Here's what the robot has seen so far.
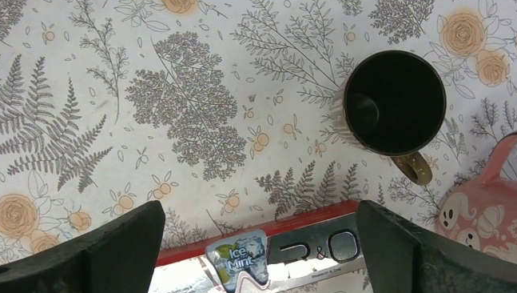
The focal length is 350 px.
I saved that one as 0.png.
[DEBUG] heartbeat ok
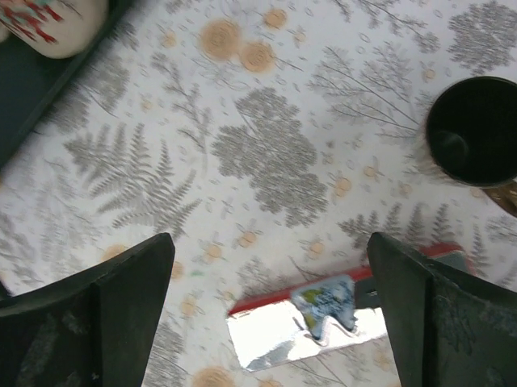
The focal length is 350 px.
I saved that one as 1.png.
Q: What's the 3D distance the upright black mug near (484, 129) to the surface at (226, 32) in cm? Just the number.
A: 23.7
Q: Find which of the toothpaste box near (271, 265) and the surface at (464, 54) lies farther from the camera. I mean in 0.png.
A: surface at (464, 54)
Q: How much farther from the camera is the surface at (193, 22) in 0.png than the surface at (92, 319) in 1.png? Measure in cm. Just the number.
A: 21.7
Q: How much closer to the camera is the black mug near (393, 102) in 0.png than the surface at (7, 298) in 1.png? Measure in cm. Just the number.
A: 10.2
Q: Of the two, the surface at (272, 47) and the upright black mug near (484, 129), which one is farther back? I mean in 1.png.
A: surface at (272, 47)
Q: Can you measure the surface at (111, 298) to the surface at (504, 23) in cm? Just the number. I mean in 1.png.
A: 34.8
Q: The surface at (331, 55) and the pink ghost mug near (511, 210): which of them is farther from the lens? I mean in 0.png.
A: surface at (331, 55)
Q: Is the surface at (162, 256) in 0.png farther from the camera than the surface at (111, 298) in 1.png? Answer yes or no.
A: yes
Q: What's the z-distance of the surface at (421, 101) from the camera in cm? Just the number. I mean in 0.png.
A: 23.9
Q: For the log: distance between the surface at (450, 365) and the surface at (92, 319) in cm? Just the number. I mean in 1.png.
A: 8.7
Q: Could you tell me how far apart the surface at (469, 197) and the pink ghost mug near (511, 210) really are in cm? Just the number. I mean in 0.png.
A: 4.7
